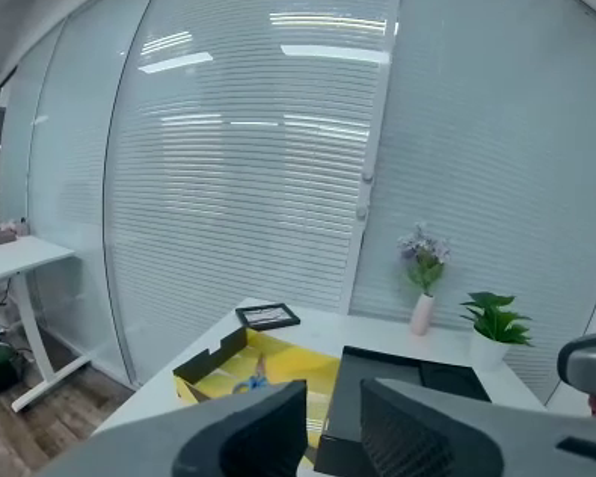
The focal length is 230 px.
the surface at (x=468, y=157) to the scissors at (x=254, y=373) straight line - 81.3 centimeters.
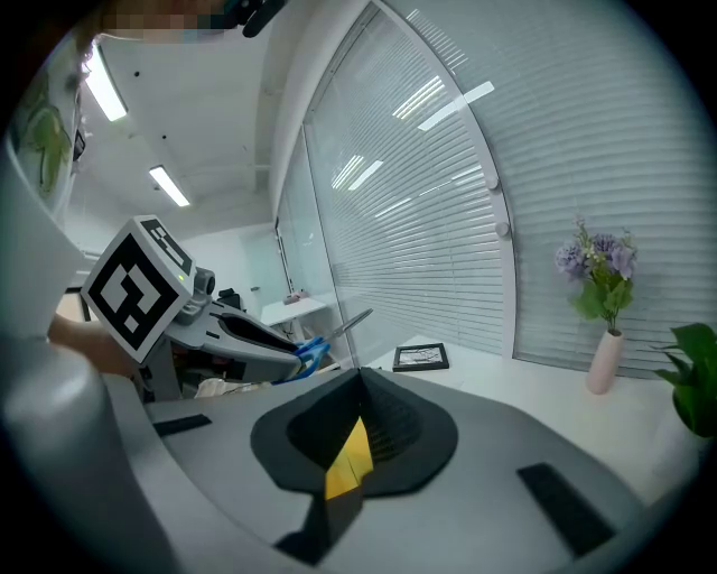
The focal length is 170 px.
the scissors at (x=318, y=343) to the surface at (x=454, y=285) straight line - 44.9 centimeters.
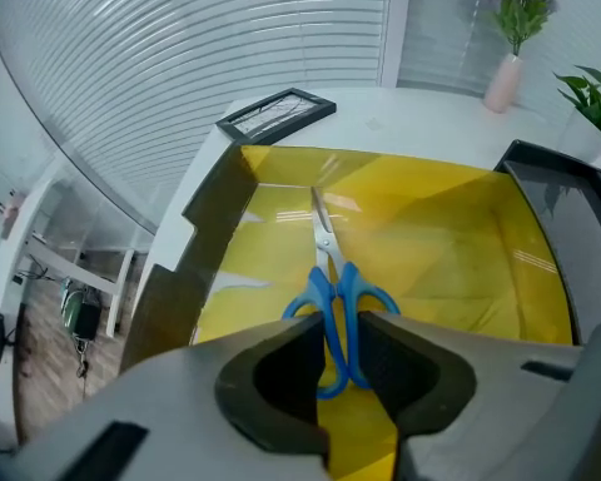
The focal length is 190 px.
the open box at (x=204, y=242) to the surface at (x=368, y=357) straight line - 13.4 centimeters.
